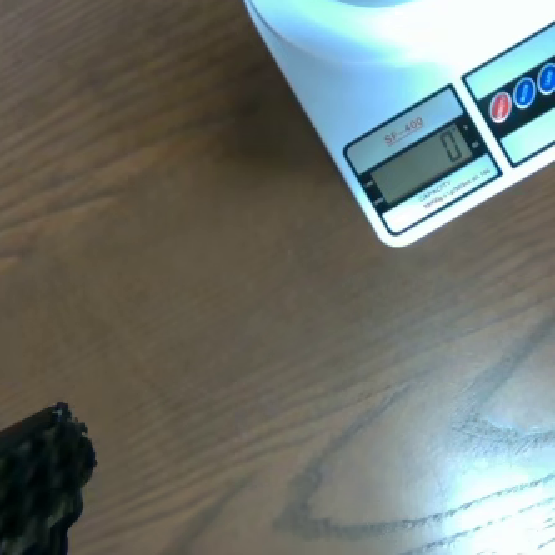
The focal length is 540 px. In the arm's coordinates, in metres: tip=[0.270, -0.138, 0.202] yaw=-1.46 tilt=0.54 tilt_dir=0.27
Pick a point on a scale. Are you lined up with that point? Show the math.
Scale: at (447, 64)
Going straight down, the gripper lands at: (380, 344)
Gap right in the picture ~ 0.035 m
Gap up in the picture ~ 0.147 m
Picture right, in the arm's axes = (cos(yaw), sin(yaw)) = (cos(-1.46), sin(-1.46)) = (0.111, -0.994)
Picture up, in the arm's axes = (-sin(yaw), cos(yaw)) = (0.994, 0.111)
Move = gap right * picture right + gap up * picture up = 0.035 * (0.111, -0.994) + 0.147 * (0.994, 0.111) = (0.150, -0.018) m
Goal = tip + move = (0.270, -0.138) + (0.150, -0.018) = (0.420, -0.156) m
Length of the move = sqrt(0.150**2 + (-0.018)**2) = 0.151 m
Lined up (within 0.02 m)? 0.151 >= 0.02, so no
